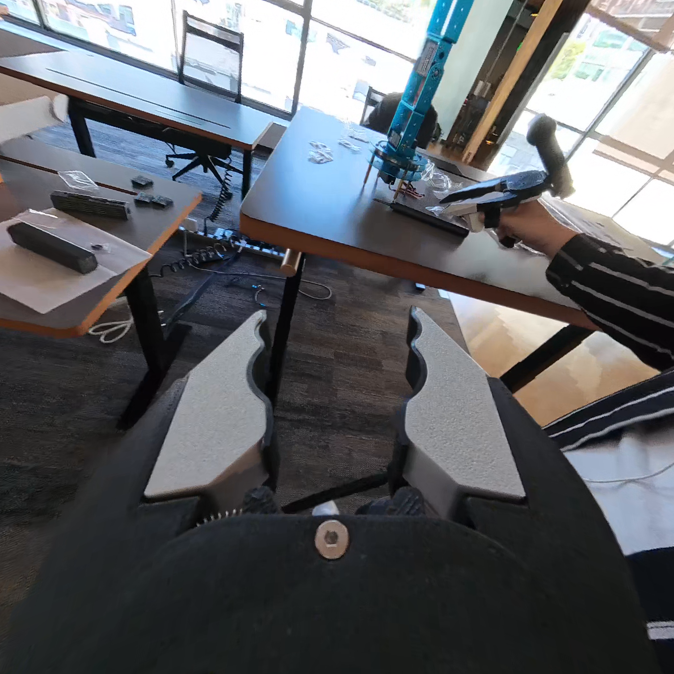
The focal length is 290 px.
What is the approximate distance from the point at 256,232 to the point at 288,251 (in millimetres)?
82

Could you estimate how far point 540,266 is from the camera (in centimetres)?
57.5

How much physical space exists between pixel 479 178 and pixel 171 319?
147.9 cm

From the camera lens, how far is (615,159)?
3.547 m

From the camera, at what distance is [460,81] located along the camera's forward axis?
2.606 m

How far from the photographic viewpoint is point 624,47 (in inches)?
111.84

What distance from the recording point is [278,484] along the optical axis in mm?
1154

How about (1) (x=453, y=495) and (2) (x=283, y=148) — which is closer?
(1) (x=453, y=495)

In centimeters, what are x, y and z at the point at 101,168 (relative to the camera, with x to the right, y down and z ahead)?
(-81.2, -58.3, 101.7)

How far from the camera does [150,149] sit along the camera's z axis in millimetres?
2603

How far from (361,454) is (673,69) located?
494.6 centimetres

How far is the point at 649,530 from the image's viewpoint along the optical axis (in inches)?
8.27

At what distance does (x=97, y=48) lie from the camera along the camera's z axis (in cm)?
299.5

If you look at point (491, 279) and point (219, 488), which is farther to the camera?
point (491, 279)

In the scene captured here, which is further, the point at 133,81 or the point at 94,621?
the point at 133,81

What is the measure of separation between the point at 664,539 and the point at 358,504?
1.133 m

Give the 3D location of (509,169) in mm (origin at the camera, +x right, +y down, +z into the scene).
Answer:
(2220, -2164, 3713)

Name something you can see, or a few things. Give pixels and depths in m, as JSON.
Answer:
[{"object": "striped sleeve", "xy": [614, 293], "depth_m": 0.425}]
